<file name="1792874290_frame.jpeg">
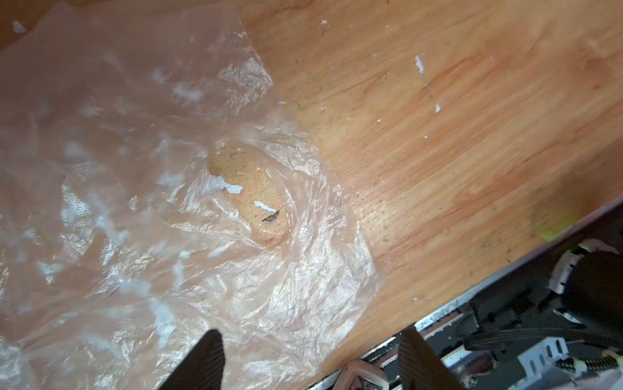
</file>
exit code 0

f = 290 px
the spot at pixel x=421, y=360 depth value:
8 cm.
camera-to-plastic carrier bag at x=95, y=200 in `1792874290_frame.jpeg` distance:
19 cm.
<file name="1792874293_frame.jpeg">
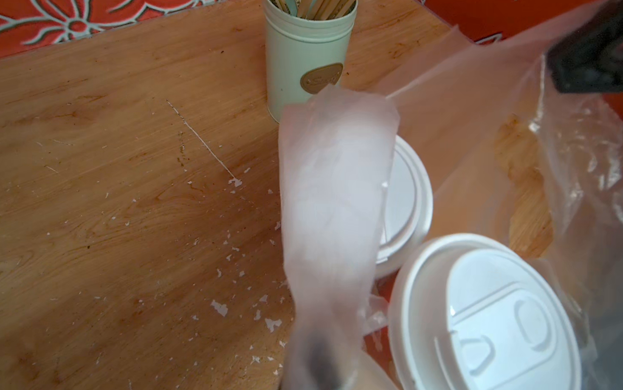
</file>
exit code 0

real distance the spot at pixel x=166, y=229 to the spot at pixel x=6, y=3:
39 cm.
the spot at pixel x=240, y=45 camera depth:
49 cm.
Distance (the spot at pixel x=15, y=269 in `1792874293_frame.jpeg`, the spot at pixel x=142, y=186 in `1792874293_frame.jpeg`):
14 cm.
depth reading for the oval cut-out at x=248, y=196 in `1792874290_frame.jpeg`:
21 cm.
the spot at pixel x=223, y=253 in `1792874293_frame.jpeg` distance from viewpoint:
32 cm.
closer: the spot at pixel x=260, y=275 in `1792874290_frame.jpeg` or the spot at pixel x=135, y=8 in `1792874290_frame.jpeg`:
The spot at pixel x=135, y=8 in `1792874290_frame.jpeg`.
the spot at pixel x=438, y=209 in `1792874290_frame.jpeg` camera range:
24 cm.
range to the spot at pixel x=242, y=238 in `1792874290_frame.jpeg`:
21 cm.
